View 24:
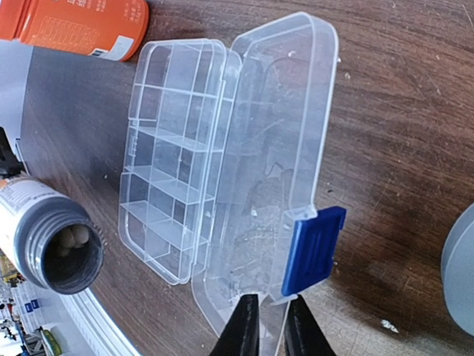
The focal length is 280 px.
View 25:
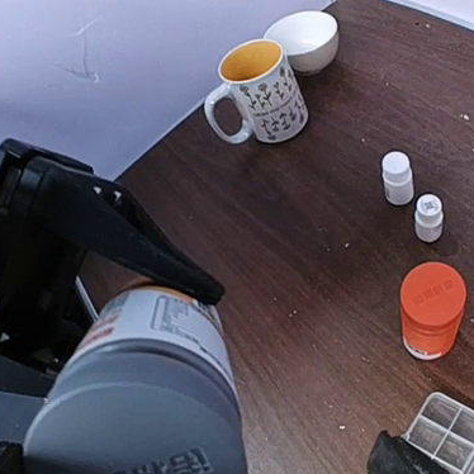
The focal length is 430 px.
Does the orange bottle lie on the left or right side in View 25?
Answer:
right
